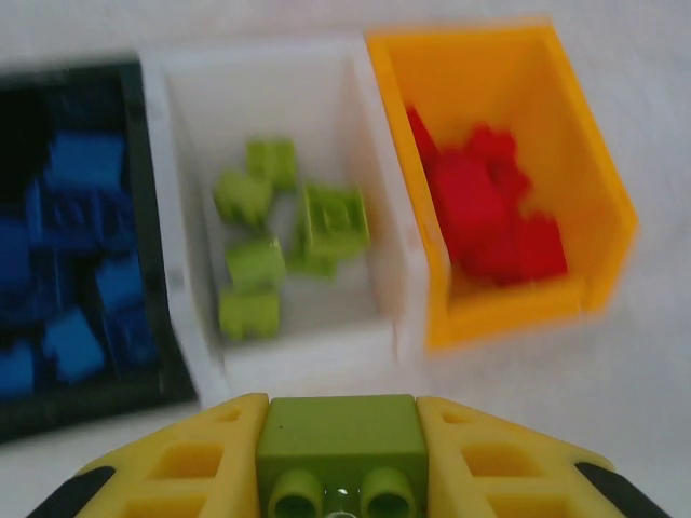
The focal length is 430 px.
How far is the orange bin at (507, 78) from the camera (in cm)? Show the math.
Physical size ~ 17.6 cm
Opposite edges: (481, 27), (539, 321)
Apparent size = sqrt((539 - 481)**2 + (321 - 27)**2) = 300 px
Distance from the camera = focal length * physical size / apparent size = 430 * 17.6 / 300 = 25.2 cm
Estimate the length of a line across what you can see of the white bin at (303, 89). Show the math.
Physical size ~ 11.8 cm
Opposite edges: (161, 230), (409, 202)
Apparent size = sqrt((409 - 161)**2 + (230 - 202)**2) = 250 px
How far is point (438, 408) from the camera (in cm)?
8.2
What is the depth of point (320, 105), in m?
0.273
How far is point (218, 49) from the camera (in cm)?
22.3
